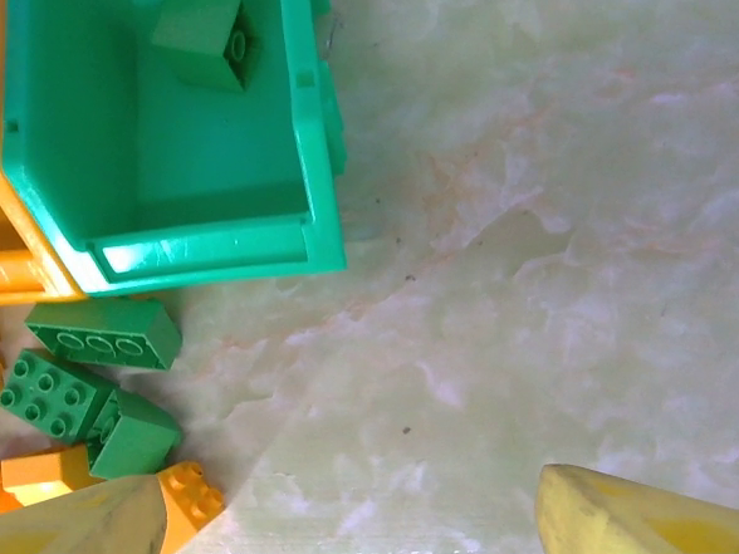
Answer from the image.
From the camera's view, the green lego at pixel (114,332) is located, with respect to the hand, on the left.
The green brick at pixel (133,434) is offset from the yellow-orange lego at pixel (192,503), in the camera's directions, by 29 mm left, 30 mm up and 6 mm forward.
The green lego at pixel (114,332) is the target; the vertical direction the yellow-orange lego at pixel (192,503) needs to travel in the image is up.
